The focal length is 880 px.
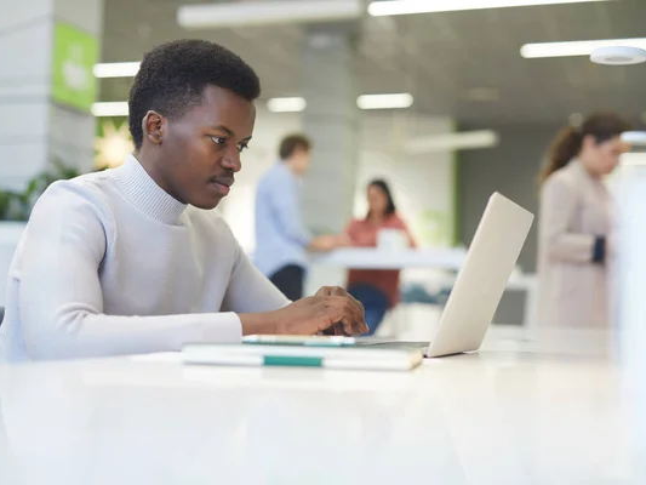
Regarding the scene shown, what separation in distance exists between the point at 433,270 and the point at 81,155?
23.6ft

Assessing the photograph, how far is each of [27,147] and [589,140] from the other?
10.0 feet

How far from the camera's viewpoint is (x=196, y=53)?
1335 millimetres

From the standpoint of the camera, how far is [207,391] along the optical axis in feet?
2.02

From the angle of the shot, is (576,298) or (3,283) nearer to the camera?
(576,298)

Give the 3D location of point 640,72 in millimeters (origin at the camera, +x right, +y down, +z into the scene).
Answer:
(3149, -1689, 8663)

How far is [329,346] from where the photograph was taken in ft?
2.90

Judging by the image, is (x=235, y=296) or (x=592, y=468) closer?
(x=592, y=468)

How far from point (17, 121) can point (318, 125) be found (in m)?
3.25

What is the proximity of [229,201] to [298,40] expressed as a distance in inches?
167

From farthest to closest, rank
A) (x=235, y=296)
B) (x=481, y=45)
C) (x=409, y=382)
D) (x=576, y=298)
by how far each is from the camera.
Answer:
1. (x=481, y=45)
2. (x=576, y=298)
3. (x=235, y=296)
4. (x=409, y=382)

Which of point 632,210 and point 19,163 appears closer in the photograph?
point 632,210

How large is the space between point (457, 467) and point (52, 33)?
15.4 ft

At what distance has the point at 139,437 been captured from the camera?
432 mm

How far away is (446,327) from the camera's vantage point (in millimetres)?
1025

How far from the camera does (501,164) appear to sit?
12.0m

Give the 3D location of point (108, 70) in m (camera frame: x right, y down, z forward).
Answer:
(-2.07, -1.65, 8.48)

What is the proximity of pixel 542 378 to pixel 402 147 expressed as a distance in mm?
10772

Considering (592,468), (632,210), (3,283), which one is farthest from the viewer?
(3,283)

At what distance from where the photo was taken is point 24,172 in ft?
15.4

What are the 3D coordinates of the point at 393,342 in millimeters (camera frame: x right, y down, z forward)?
(92, 130, 1142)

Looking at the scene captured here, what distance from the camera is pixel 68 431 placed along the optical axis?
44 cm

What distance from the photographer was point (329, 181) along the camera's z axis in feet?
24.6
